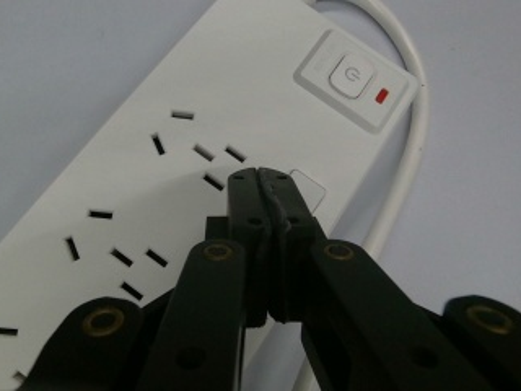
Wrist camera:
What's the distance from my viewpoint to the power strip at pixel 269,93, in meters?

0.130 m

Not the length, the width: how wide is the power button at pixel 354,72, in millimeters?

13 mm

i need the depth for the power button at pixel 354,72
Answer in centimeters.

13.3 cm

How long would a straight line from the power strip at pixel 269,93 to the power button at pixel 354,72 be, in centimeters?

3.3 cm

